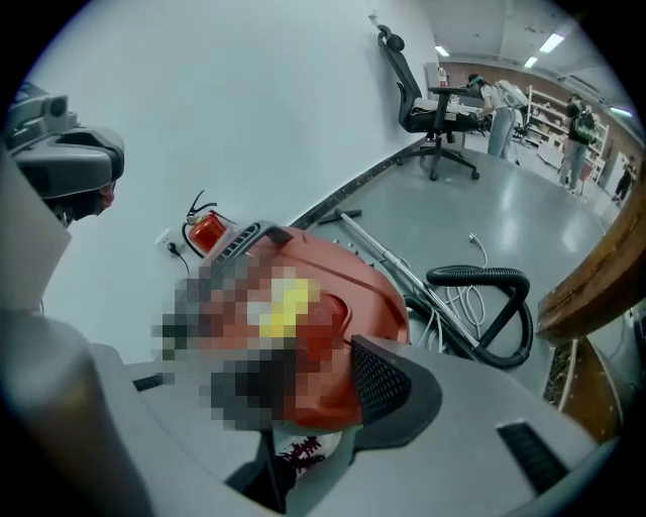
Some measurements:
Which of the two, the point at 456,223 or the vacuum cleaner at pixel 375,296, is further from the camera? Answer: the point at 456,223
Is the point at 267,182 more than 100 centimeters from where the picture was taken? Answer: no
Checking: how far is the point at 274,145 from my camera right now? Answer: 56.6 centimeters
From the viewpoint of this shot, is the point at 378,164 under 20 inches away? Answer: no
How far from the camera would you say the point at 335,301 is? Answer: 11.8 centimeters
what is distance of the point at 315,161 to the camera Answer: 73.1 centimeters
